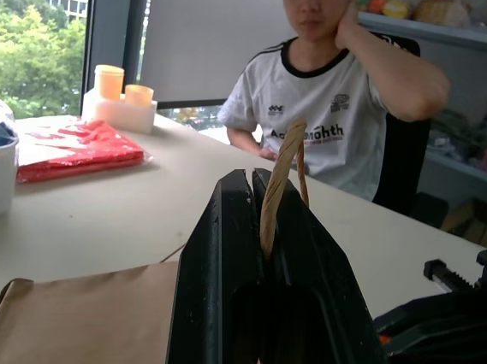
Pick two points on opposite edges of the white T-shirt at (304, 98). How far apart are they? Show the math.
Real size: about 40.8 cm
Edges: (247, 65), (383, 145)
Size in pixels = sqrt((383 - 247)^2 + (145 - 65)^2) = 158 px
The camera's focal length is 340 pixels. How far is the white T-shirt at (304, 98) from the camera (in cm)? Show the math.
Distance = focal length * real size / size in pixels = 340 * 40.8 / 158 = 87.8 cm
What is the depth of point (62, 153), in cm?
49.2
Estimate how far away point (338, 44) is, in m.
0.77
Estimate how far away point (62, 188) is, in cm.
45.8
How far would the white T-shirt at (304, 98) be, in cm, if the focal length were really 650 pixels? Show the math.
Distance = focal length * real size / size in pixels = 650 * 40.8 / 158 = 167.8 cm
